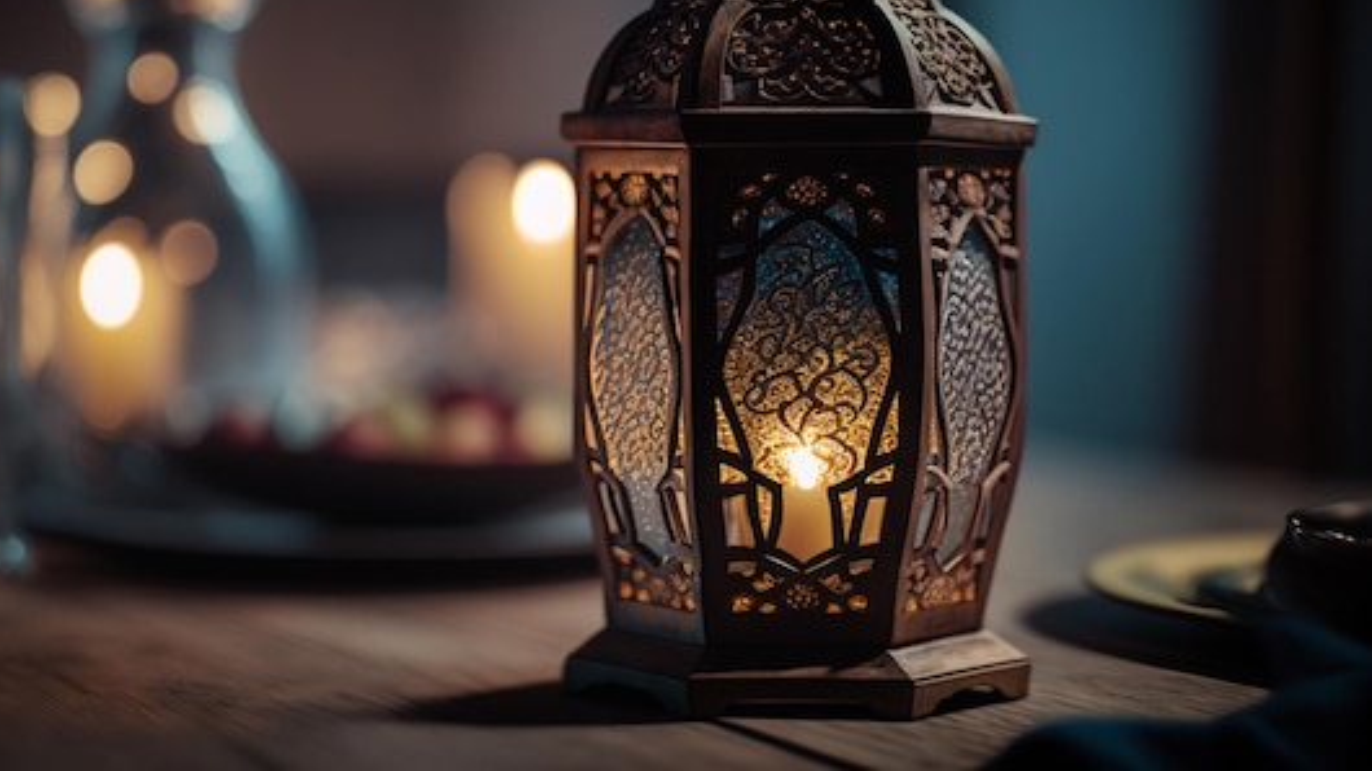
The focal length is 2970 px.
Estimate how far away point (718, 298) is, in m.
0.844
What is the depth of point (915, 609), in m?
0.866
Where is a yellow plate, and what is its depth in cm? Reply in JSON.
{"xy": [1186, 573], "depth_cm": 104.4}
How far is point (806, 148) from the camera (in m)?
0.841
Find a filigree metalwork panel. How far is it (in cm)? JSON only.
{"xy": [808, 391], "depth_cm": 84.5}
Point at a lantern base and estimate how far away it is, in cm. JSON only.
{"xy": [801, 681], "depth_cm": 84.6}
